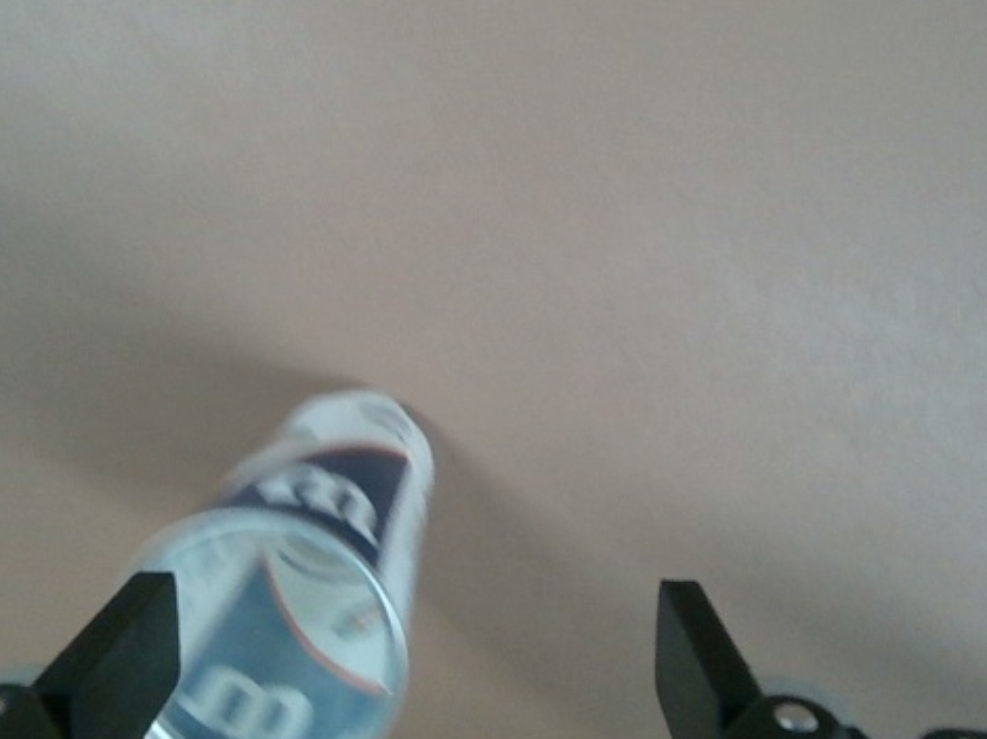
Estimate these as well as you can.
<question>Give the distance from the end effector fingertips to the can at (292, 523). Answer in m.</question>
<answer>Approximately 0.073 m.</answer>
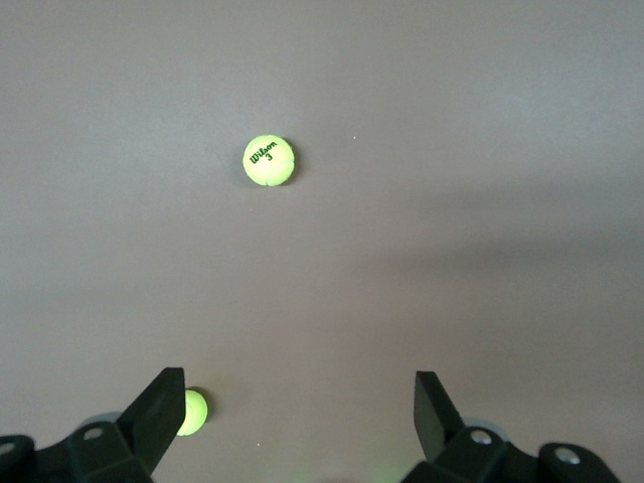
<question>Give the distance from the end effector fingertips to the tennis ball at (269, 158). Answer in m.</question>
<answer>Approximately 0.384 m.</answer>
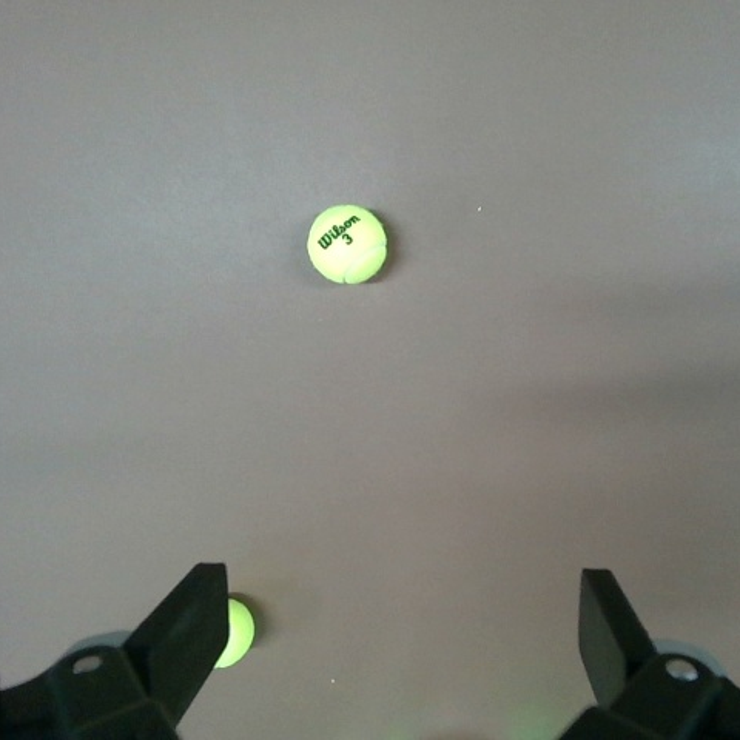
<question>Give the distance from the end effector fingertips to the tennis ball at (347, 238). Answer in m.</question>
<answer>Approximately 0.384 m.</answer>
